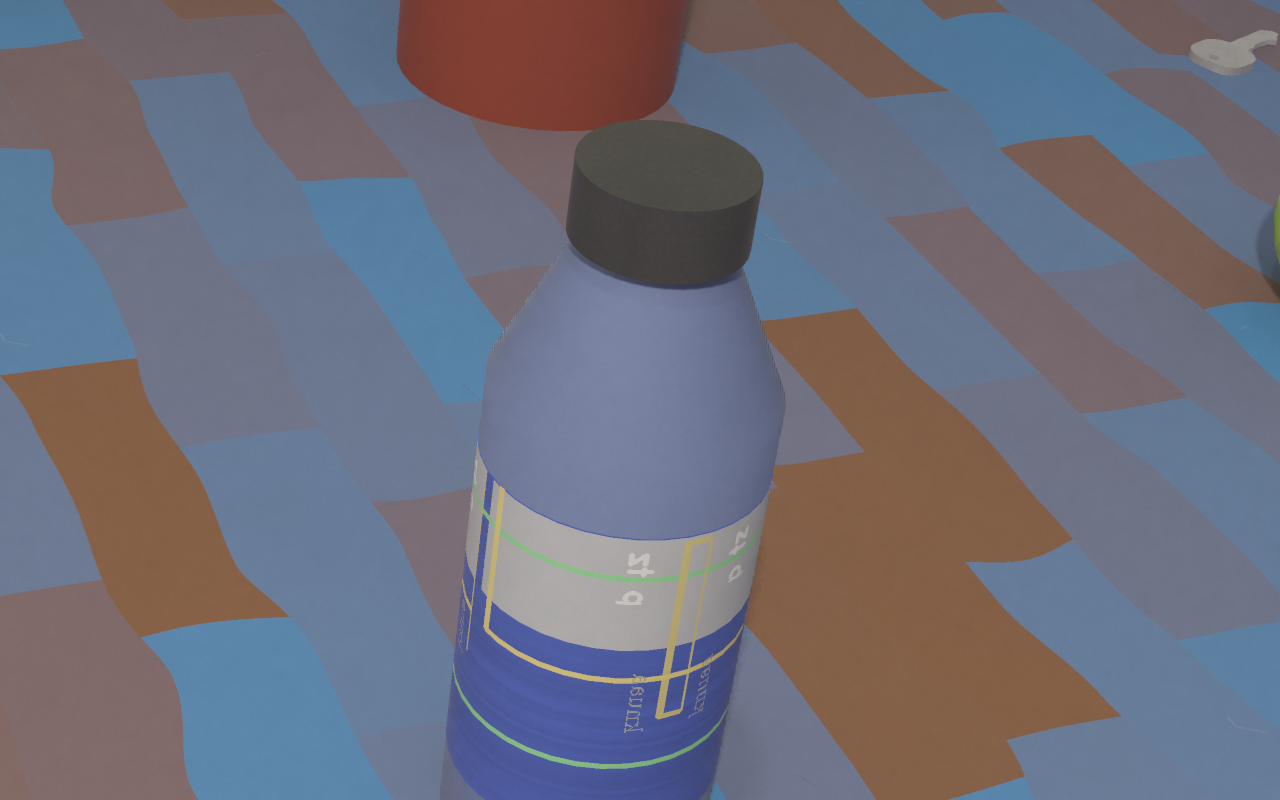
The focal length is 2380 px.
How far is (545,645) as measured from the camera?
398mm

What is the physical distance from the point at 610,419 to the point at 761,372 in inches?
1.10

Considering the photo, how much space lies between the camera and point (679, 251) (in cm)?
36.6

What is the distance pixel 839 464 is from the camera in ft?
1.813

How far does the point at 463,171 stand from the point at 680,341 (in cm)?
28.5

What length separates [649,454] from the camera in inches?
14.77

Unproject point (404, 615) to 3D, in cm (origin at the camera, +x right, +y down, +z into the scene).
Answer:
(-4.8, 4.4, 48.7)

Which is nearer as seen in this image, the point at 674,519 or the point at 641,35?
the point at 674,519

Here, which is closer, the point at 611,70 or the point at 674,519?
the point at 674,519

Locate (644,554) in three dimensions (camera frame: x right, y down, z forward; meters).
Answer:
(0.001, 0.025, 0.385)

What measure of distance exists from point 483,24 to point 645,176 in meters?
0.301

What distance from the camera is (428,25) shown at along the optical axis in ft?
2.205

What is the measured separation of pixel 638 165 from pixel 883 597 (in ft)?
0.556

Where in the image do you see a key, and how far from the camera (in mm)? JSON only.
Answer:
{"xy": [1231, 53], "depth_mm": 775}

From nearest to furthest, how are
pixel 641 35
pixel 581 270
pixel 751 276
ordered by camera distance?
pixel 581 270
pixel 751 276
pixel 641 35

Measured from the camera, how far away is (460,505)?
0.521m

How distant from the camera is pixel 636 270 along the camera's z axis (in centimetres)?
36.8

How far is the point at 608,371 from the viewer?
1.226 feet
